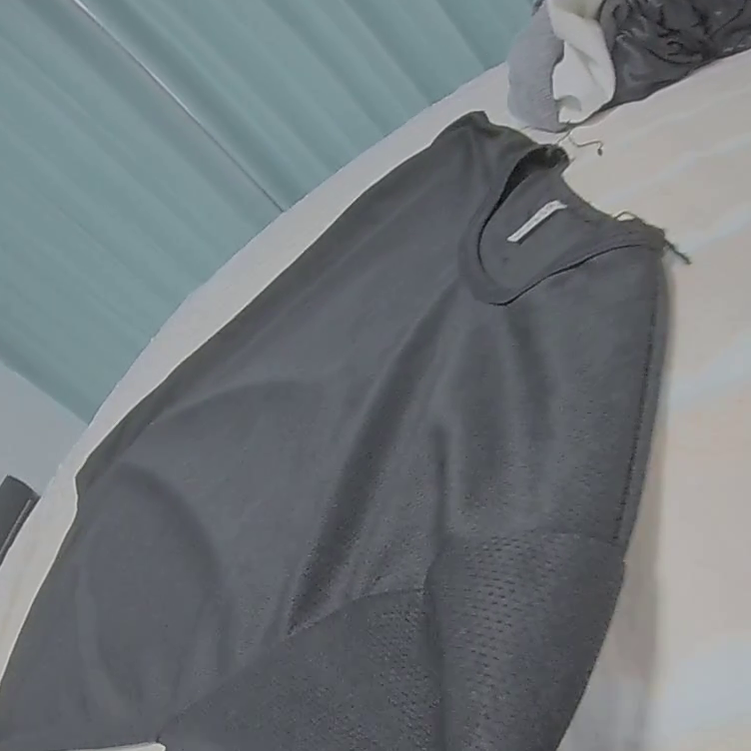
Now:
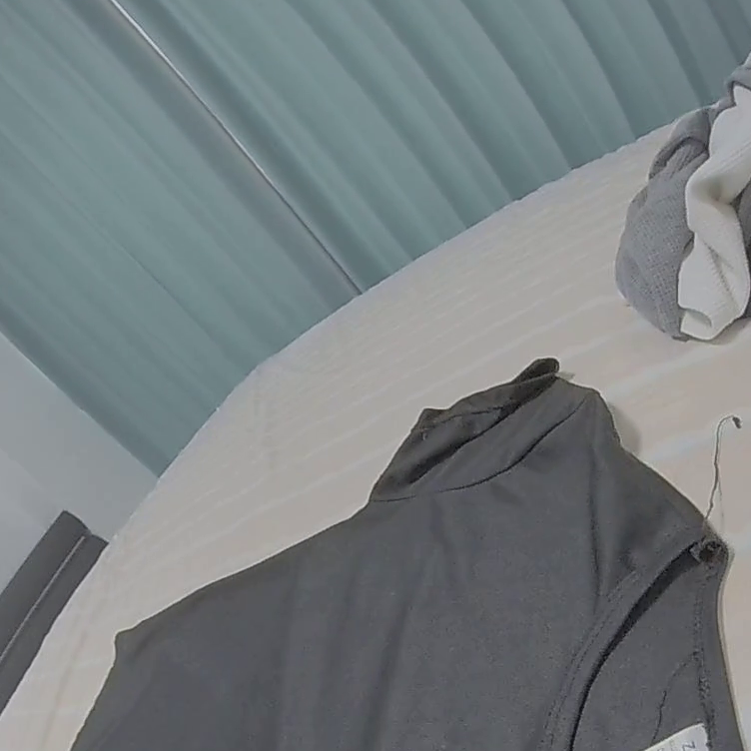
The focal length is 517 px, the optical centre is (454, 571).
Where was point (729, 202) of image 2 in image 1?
[591, 15]
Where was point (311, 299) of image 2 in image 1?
[234, 224]
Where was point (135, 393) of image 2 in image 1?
[67, 346]
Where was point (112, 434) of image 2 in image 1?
[48, 393]
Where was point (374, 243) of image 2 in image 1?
[294, 162]
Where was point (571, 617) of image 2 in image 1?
[462, 282]
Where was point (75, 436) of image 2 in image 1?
[11, 399]
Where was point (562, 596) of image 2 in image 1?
[455, 276]
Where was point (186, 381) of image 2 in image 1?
[118, 327]
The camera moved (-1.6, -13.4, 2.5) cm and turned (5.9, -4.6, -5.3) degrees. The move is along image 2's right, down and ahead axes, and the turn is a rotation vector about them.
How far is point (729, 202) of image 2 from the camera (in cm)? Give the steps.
Match in image 1: (591, 15)
Lens distortion: too large to triangulate
Estimated depth ≈ 24.8 cm
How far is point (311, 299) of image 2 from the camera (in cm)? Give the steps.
Match in image 1: (234, 224)
Lens distortion: too large to triangulate
Estimated depth ≈ 161.7 cm
